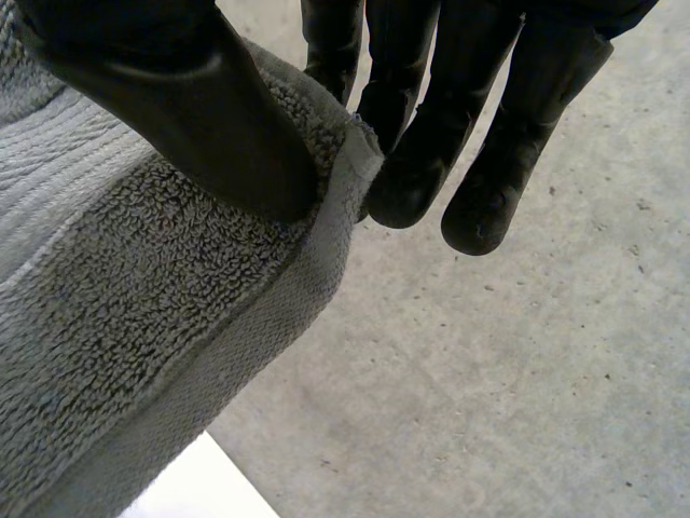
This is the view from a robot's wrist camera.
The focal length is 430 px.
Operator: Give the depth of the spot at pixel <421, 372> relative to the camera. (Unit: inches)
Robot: approx. 23.0 inches
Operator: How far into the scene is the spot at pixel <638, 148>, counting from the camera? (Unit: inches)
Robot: approx. 21.0 inches
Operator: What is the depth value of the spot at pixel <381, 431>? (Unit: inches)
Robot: approx. 23.3 inches
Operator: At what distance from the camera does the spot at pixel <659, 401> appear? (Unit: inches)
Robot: approx. 20.3 inches
